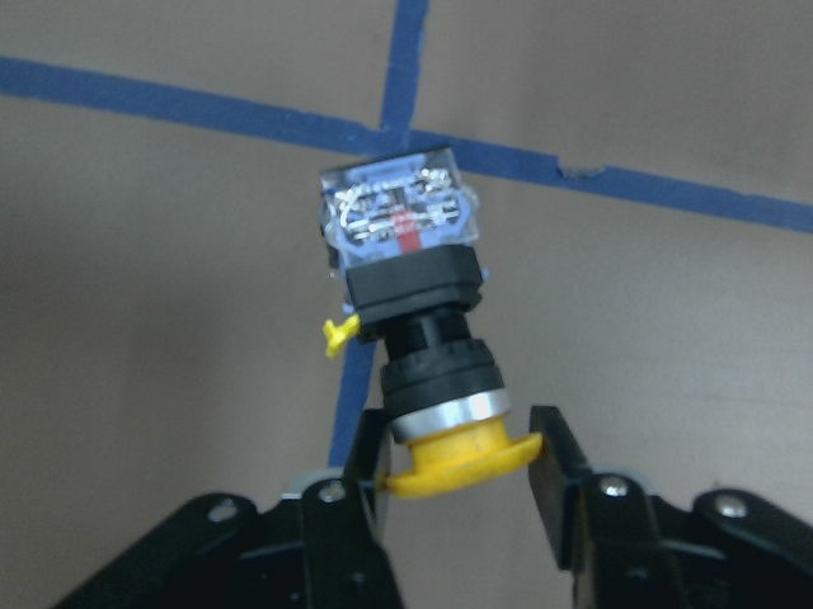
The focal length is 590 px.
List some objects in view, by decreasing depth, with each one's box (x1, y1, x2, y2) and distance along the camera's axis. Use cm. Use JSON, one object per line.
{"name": "blue tape", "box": [328, 339, 376, 467], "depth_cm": 19.5}
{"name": "blue tape", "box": [381, 0, 429, 133], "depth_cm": 17.7}
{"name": "blue tape", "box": [0, 57, 813, 233], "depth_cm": 15.9}

